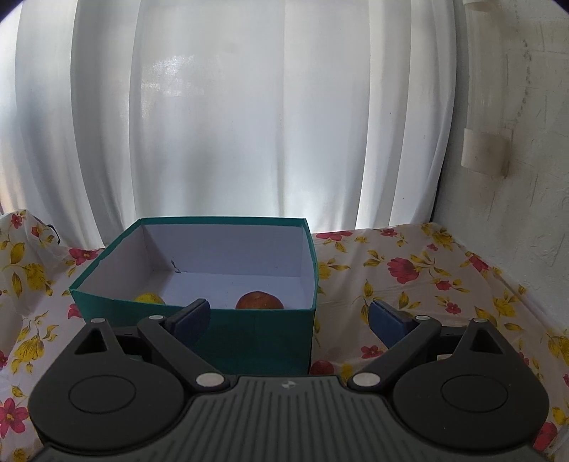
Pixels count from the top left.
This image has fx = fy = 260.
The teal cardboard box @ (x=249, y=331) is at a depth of 235 millimeters.
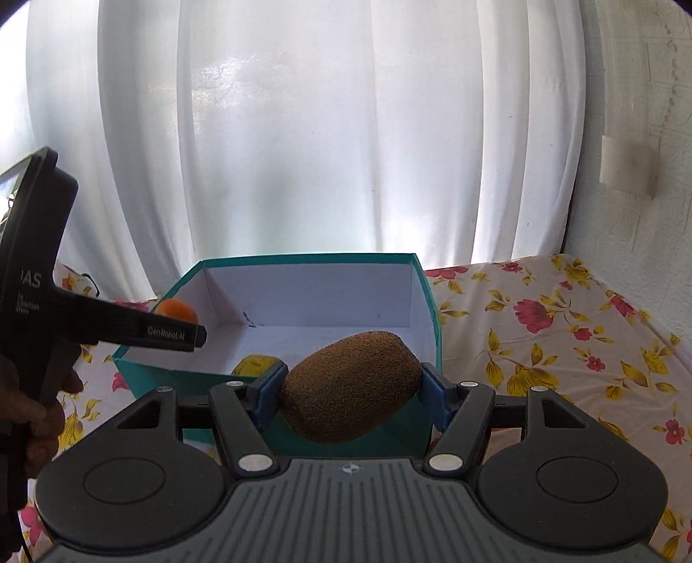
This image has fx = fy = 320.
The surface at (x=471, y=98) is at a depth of 403 millimeters.
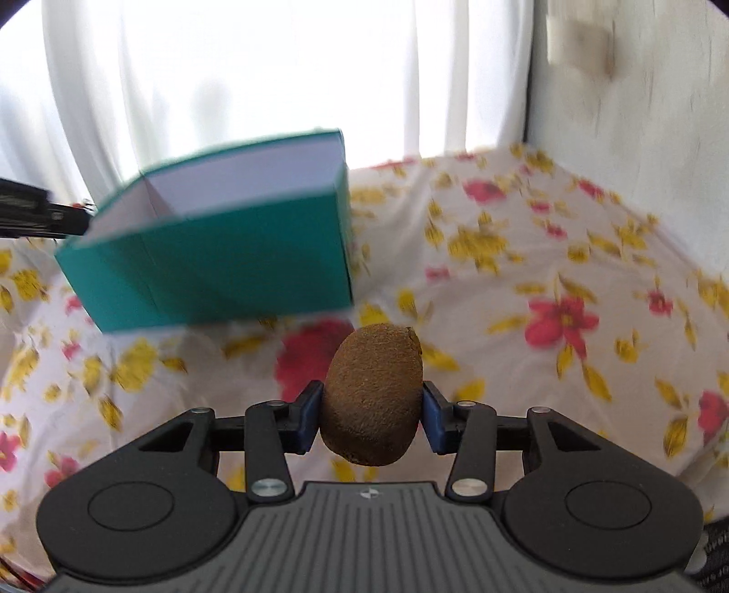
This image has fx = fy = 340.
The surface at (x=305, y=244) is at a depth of 240 millimeters.
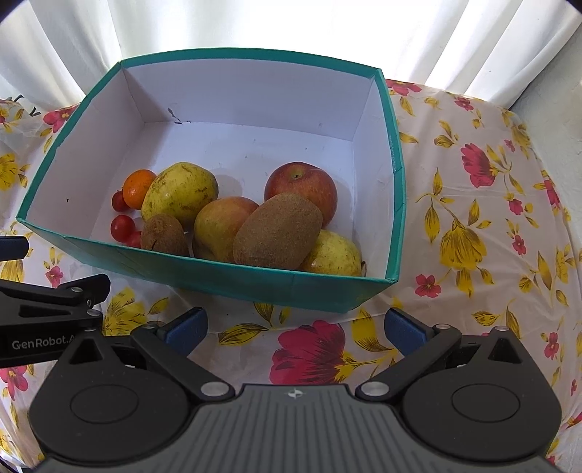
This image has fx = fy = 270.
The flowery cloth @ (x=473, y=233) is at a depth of 273 millimeters.
